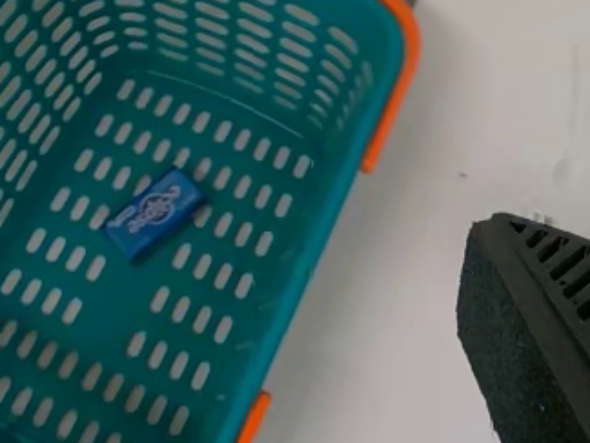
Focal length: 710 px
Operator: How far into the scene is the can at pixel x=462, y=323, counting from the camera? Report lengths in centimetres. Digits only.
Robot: Can not visible
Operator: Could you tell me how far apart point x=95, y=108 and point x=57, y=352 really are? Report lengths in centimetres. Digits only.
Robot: 20.0
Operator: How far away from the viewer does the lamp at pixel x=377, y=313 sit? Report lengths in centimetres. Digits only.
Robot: Not in view
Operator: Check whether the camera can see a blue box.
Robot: Yes
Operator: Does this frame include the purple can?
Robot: No
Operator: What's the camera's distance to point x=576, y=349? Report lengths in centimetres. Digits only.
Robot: 8.9
